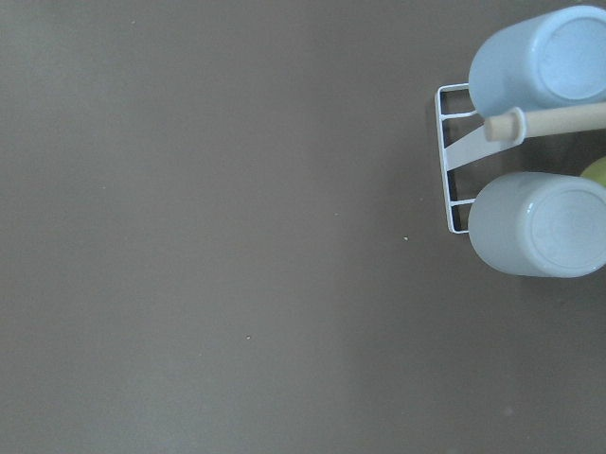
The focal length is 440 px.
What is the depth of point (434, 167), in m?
0.406
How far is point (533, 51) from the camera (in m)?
0.246
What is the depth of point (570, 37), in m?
0.242
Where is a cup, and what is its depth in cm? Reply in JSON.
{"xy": [537, 224], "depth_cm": 24.8}
